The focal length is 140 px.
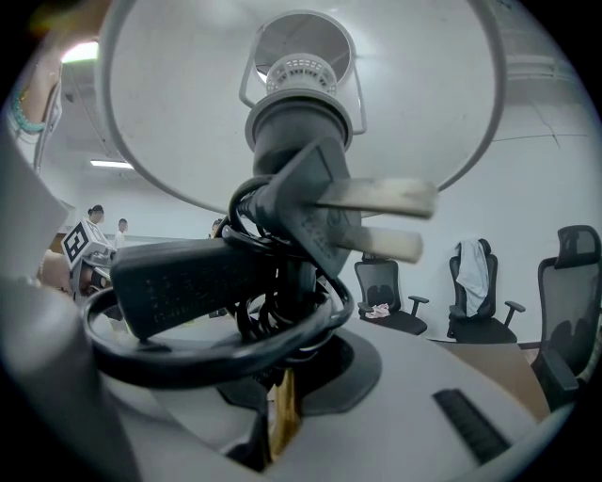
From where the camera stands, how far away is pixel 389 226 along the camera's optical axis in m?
1.549

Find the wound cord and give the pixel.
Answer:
[207,357]

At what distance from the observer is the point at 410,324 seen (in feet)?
3.130

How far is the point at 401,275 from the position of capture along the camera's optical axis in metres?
1.392

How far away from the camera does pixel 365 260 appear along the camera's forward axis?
60.36 inches

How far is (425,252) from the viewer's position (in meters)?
1.208

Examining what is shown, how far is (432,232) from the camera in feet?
3.830

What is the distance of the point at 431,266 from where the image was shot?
1147 millimetres

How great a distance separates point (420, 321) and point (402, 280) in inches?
20.63

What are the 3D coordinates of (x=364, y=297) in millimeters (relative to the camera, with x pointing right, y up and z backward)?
(656, -604, -1352)

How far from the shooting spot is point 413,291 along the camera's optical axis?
1257 mm

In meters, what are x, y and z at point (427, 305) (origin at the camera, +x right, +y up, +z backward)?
(1.310, -0.681, -1.112)
